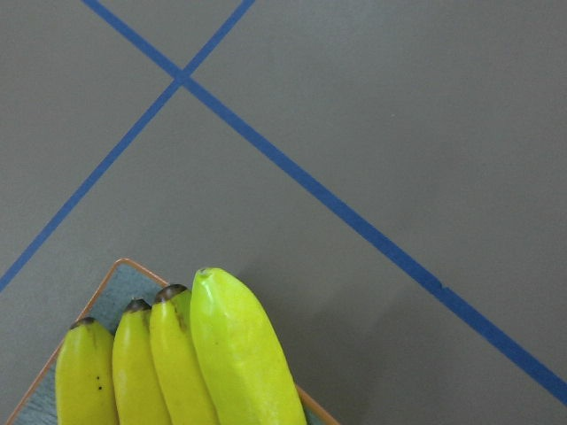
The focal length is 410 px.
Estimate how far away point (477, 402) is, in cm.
24.4
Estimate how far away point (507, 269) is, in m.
0.256
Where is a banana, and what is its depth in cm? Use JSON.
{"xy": [83, 369], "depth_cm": 23.1}
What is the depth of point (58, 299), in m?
0.345
